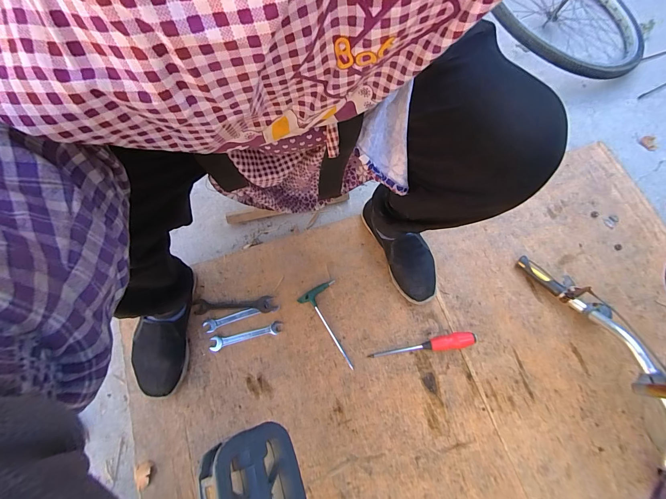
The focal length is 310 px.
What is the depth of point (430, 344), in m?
0.636
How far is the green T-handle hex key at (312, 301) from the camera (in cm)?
66.6
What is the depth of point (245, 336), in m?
0.647
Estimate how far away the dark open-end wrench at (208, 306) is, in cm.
66.7
